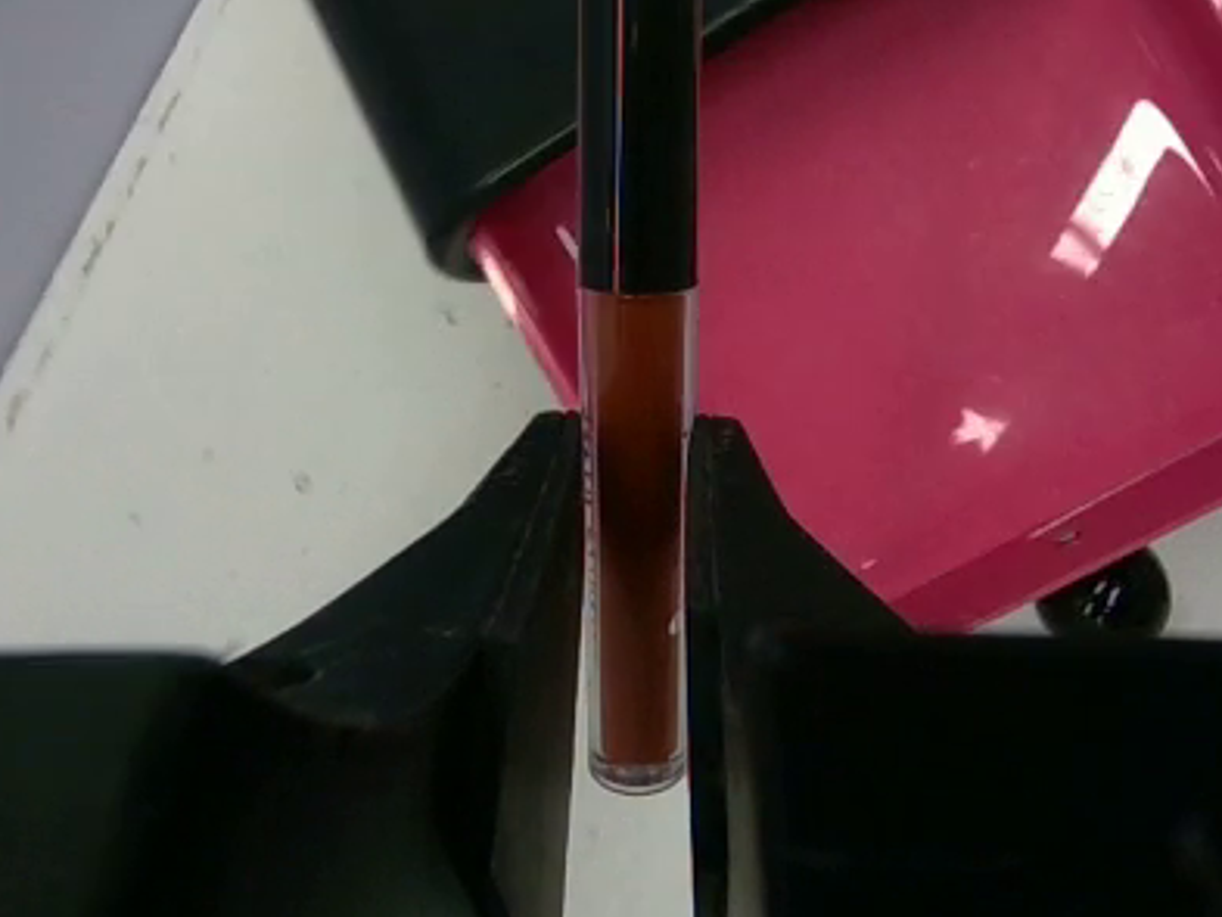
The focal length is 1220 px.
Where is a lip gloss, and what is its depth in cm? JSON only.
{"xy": [638, 327], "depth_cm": 13.5}
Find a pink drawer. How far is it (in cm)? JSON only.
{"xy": [987, 265], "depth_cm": 29.0}
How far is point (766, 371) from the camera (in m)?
0.301
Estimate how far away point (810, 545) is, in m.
0.100
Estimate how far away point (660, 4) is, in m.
0.128
